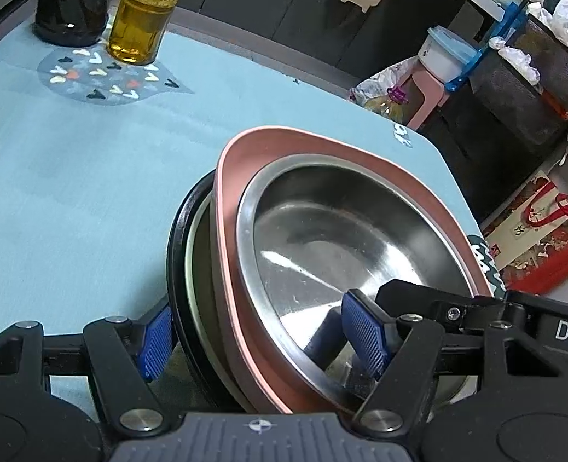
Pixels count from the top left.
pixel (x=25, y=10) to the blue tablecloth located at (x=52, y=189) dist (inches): 23
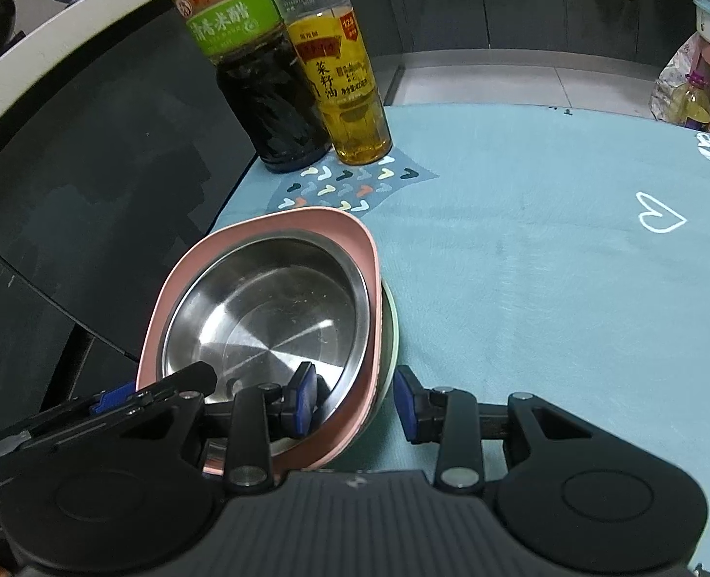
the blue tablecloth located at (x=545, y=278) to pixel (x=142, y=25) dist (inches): 20
